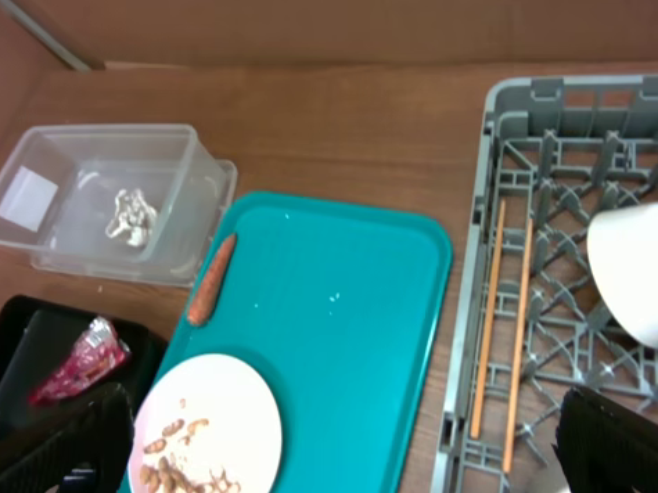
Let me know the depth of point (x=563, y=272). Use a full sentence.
By my estimate, point (x=563, y=272) is 0.436m from the camera.

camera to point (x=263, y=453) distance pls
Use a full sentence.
The distance from the camera to point (x=263, y=453) comes out to 0.460m.

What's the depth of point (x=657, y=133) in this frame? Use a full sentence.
Relative to the camera, point (x=657, y=133) sits at a depth of 0.438m.

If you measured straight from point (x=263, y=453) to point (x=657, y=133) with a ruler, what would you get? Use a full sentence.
Point (x=263, y=453) and point (x=657, y=133) are 0.514m apart.

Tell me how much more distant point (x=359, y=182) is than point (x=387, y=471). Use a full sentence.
Along the viewing axis, point (x=359, y=182) lies beyond point (x=387, y=471) by 0.148m.

